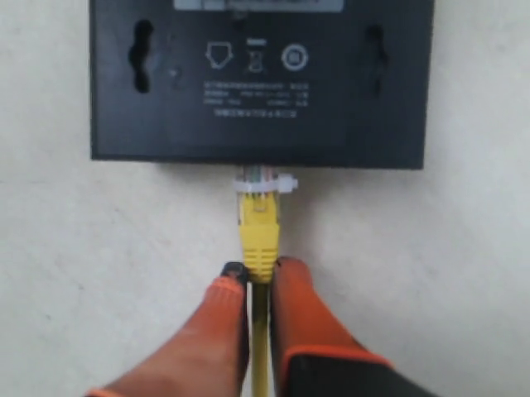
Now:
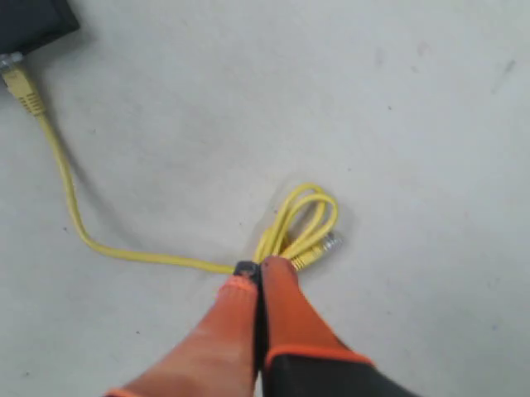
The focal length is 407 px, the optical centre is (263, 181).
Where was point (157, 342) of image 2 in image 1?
out of view
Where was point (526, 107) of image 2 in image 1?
out of view
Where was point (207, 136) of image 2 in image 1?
[527, 334]
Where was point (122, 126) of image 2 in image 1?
[392, 295]
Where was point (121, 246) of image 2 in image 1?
out of view
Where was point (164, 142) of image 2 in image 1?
[452, 331]
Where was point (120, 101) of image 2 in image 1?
[403, 256]
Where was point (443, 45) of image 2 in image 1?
out of view
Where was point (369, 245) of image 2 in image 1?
out of view
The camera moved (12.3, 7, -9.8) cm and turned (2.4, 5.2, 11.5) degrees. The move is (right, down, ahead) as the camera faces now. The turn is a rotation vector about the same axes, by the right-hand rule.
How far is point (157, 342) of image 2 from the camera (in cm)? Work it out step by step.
In image 1: out of view, so can't triangulate
Estimated depth ≈ 27.5 cm
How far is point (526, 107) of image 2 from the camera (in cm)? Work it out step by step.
In image 1: out of view, so can't triangulate
Estimated depth ≈ 26.2 cm
